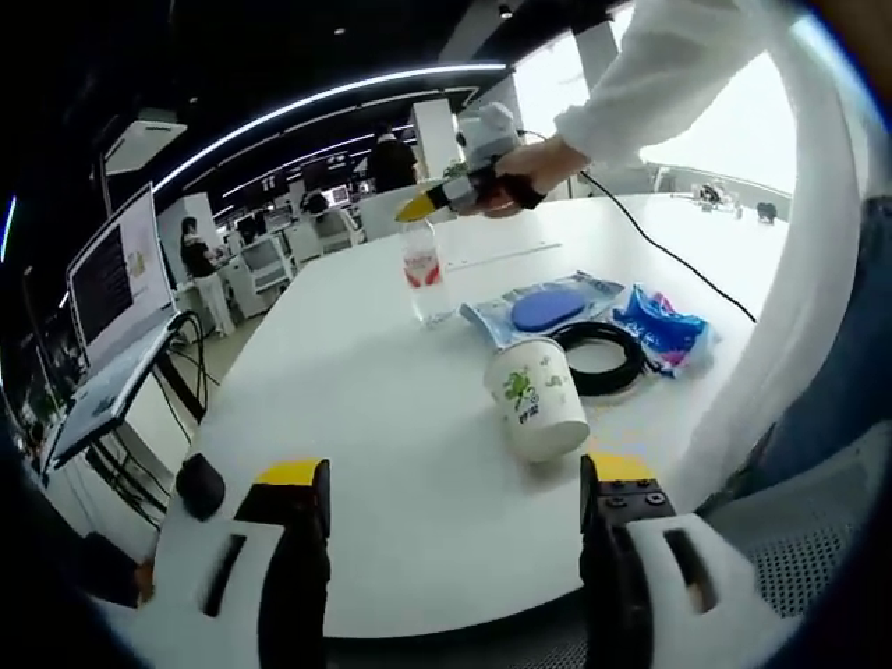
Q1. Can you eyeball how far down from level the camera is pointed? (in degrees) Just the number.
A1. 31

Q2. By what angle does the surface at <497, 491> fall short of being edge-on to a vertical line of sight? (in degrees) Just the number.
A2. 90

